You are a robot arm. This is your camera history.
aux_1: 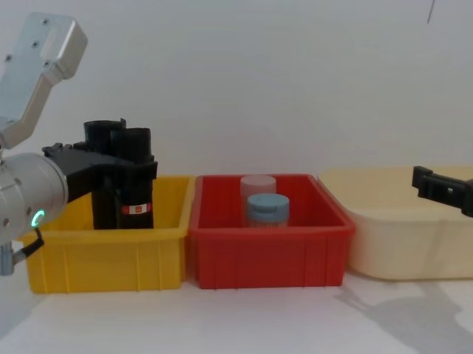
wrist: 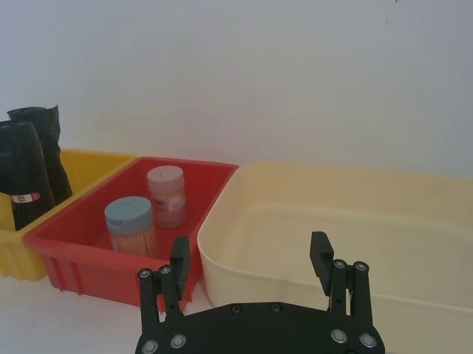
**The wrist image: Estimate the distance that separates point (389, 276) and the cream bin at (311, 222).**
Measured in 3D, the distance from point (389, 276) to the cream bin at (311, 222) is 5 inches.

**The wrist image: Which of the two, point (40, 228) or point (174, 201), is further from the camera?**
As for point (40, 228) and point (174, 201), the farther away is point (174, 201).

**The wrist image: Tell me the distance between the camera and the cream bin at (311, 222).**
Relative to the camera, the cream bin at (311, 222) sits at a depth of 17 inches.

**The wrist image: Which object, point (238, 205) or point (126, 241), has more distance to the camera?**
Depth comparison of point (238, 205) and point (126, 241): the farther is point (238, 205).

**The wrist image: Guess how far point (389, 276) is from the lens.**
The camera sees point (389, 276) at a depth of 13 inches.

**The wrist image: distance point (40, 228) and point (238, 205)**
The actual distance between point (40, 228) and point (238, 205) is close to 10 inches.

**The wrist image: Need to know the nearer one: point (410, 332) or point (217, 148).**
Measured from the camera, the closer of point (410, 332) and point (217, 148) is point (410, 332).

